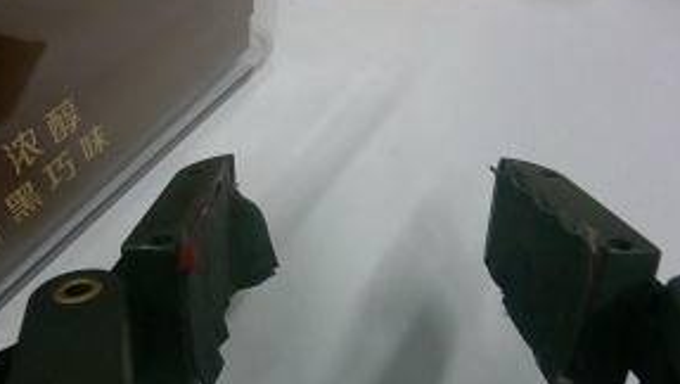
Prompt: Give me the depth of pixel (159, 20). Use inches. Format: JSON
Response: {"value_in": 4.3}

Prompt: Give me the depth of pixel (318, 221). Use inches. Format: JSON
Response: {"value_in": 5.2}

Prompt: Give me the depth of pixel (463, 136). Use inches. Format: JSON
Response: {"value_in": 6.2}

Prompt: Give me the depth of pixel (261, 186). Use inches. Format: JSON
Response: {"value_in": 5.3}

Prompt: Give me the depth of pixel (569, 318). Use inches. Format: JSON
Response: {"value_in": 2.9}

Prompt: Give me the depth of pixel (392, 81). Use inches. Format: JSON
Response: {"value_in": 6.5}

